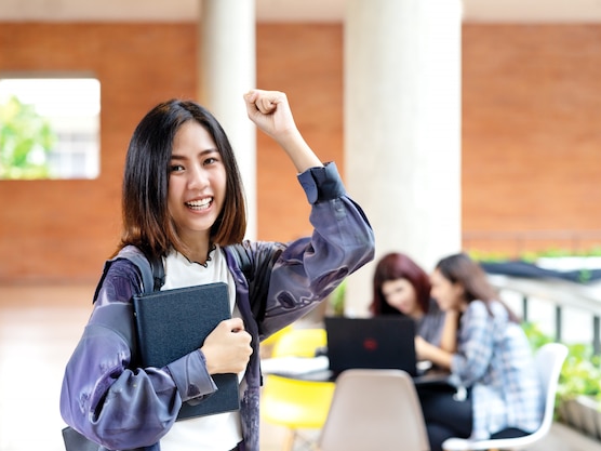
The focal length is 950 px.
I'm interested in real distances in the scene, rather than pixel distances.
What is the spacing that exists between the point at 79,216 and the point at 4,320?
564cm

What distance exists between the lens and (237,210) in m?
1.54

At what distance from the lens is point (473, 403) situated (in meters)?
4.54

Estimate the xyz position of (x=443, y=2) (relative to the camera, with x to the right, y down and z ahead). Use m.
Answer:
(0.92, -1.44, 6.14)

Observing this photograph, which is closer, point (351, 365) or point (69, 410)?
point (69, 410)

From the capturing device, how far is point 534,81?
18.3 m

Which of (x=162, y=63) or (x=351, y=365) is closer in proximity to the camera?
(x=351, y=365)

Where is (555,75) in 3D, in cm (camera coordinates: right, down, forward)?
(491, -290, 1834)

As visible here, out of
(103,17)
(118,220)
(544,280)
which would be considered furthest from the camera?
(103,17)

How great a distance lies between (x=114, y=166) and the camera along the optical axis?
1782 centimetres

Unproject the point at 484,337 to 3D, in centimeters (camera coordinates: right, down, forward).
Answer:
(88, 54, 456)

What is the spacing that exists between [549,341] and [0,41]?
1354 centimetres

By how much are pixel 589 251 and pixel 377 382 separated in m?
11.4

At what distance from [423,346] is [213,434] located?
11.0 ft

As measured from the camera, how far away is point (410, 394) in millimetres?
3971

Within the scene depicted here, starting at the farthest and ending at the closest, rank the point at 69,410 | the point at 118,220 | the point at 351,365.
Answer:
the point at 351,365 → the point at 118,220 → the point at 69,410

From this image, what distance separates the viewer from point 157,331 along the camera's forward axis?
1352mm

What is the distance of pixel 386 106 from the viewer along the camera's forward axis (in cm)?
625

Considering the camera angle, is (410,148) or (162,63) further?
(162,63)

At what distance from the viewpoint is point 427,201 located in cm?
626

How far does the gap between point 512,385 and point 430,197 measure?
6.67 ft

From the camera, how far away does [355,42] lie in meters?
6.47

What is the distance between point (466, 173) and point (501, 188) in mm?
724
